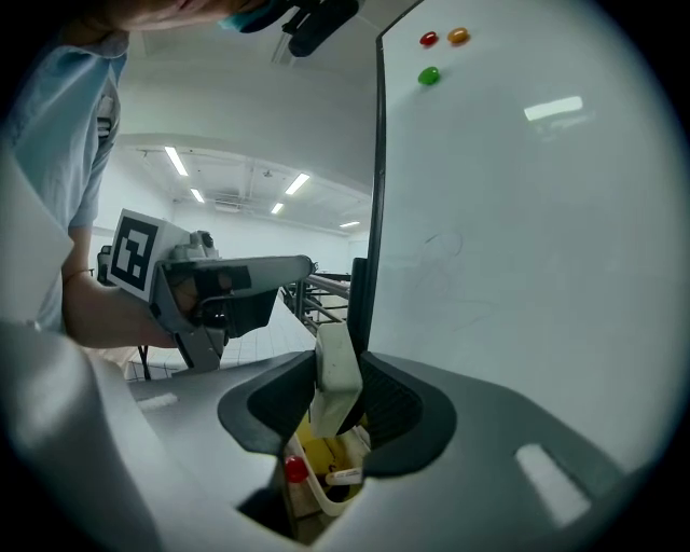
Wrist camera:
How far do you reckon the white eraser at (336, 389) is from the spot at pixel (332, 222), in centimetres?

I get 608.1 cm.

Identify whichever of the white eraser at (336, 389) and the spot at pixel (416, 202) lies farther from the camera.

The spot at pixel (416, 202) is more distant.

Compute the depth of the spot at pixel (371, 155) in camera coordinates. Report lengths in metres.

Depth: 1.839 m.

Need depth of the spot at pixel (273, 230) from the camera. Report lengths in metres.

5.138 m from the camera.

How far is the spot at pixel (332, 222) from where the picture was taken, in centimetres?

583.2 cm, roughly.

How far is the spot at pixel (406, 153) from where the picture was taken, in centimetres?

15.4 cm.

